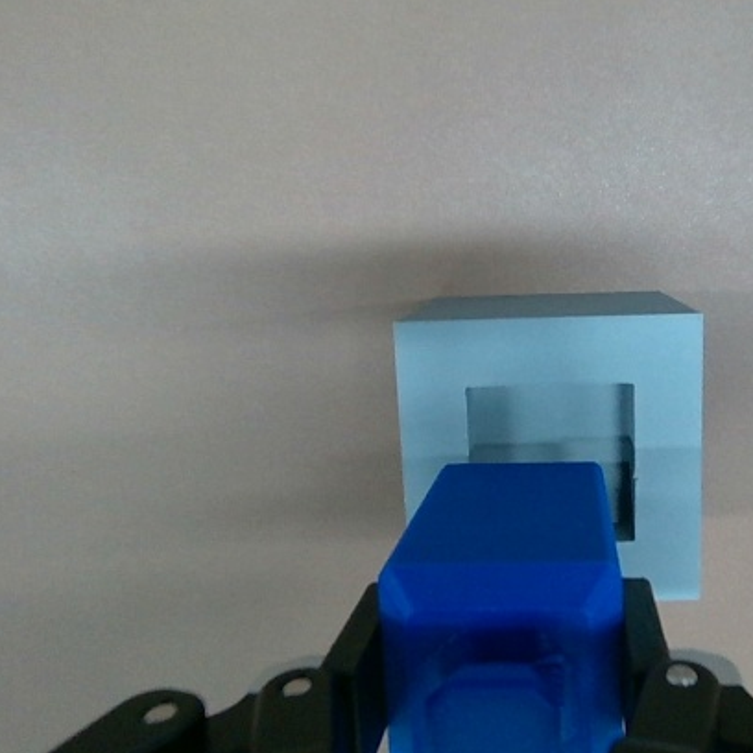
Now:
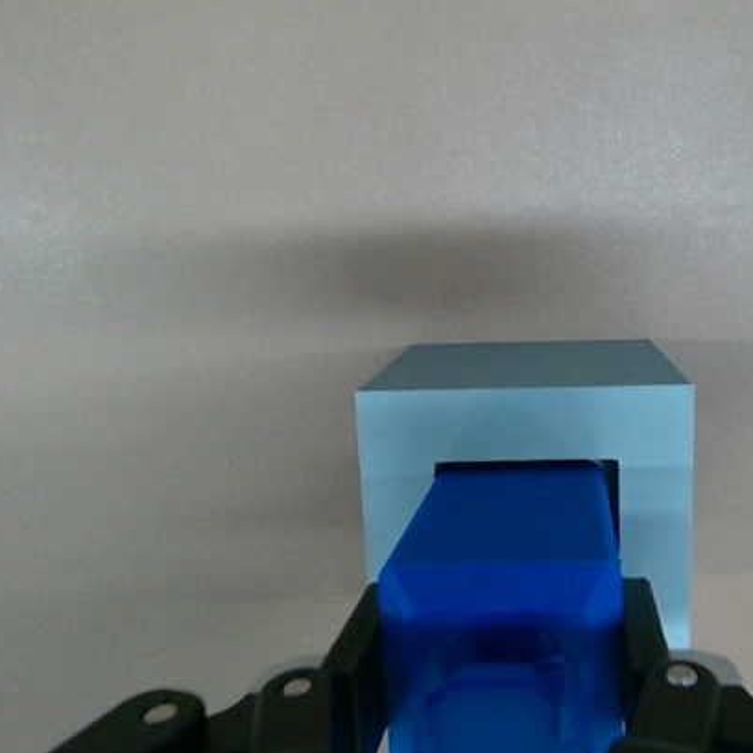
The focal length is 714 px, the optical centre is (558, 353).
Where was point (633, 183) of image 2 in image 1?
[644, 145]
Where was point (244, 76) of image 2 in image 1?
[281, 46]
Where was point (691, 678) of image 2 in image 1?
on the gripper
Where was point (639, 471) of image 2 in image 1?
[653, 397]
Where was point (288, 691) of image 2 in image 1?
on the gripper
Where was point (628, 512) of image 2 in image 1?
[643, 435]
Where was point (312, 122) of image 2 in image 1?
[344, 89]
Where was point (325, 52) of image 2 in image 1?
[356, 24]
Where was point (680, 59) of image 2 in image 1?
[686, 29]
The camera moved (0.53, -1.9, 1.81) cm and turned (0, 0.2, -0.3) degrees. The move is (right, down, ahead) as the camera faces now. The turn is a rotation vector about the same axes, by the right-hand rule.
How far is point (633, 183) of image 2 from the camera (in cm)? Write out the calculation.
In image 1: (644, 145)
Lens distortion: small
Without the rotation = (644, 145) rotated by (0, -0.2, 0.3) degrees = (643, 146)
Parallax in y = 146 - 183 = -37 px
Pixels from centre = 146 - 353 = -207 px
Depth = (focal length * move down - pixels from centre * move ahead) / parallax = (714 * (-1.9) - (-207) * 1.81) / (-37) = (-1356.6 - (-374.67)) / (-37) = -981.93 / (-37) = 26.5 cm
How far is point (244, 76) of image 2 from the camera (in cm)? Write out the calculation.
In image 1: (281, 46)
Lens distortion: small
Without the rotation = (281, 46) rotated by (0, -0.2, 0.3) degrees = (280, 44)
Parallax in x = 280 - 244 = 36 px
Pixels from centre = 280 - 558 = -278 px
Depth = (focal length * move right - pixels from centre * move ahead) / parallax = (714 * 0.53 - (-278) * 1.81) / 36 = (378.42 - (-503.18)) / 36 = 881.6 / 36 = 24.5 cm
